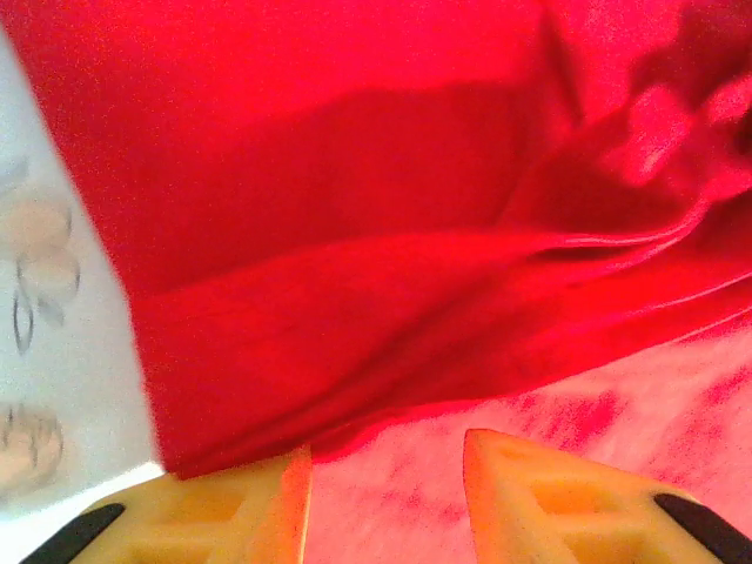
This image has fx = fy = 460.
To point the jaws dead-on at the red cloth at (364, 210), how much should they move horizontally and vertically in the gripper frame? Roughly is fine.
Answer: left 1 cm; up 4 cm
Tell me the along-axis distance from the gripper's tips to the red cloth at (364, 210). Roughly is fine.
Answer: about 3 cm
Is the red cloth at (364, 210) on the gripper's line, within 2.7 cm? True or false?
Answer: false
